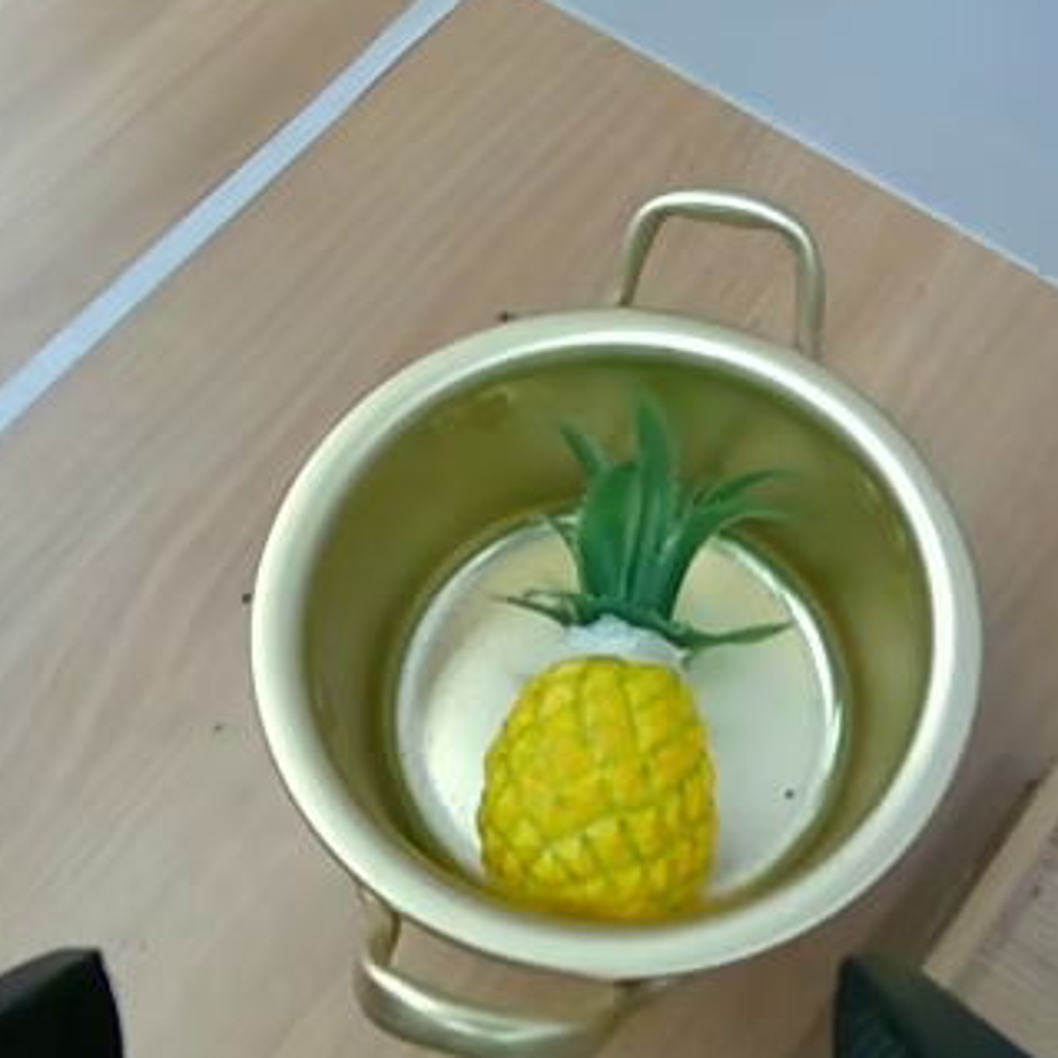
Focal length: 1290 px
width (the gold pot) - 163 mm
the gold pot depth (from camera) - 348 mm
viewer distance to the pineapple - 291 mm
